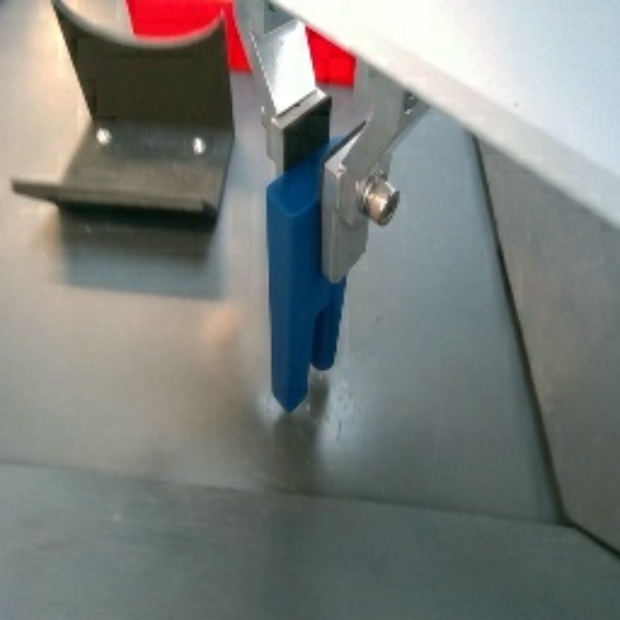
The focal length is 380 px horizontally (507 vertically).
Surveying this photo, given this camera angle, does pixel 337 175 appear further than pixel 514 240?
No

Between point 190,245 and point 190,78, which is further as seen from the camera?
point 190,78

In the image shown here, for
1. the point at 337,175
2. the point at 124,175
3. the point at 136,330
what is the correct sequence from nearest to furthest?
the point at 337,175, the point at 136,330, the point at 124,175

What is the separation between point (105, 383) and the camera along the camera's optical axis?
0.711ft

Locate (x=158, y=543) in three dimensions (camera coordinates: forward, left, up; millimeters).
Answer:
(149, 57, -70)

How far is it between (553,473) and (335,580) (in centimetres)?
14.0

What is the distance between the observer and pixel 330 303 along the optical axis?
18.4 centimetres

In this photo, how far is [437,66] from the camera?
69 millimetres

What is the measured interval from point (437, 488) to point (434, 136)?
234 mm

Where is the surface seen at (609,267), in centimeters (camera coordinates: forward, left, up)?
(21.0, -17.2, 1.8)

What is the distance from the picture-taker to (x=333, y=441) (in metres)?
0.208

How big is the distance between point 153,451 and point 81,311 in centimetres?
9.1

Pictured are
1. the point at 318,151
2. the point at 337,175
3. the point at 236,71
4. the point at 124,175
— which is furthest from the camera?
the point at 236,71

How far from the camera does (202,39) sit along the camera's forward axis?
268mm

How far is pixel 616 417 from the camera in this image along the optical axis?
185 millimetres

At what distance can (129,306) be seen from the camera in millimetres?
241

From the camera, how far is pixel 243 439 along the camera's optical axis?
20.6 centimetres

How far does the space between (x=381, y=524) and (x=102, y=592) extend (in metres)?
0.113

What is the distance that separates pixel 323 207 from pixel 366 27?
55 millimetres

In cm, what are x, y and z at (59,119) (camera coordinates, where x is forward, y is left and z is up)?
(32.0, 20.8, 12.2)

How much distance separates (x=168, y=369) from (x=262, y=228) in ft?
0.333

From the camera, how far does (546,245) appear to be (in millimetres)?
242
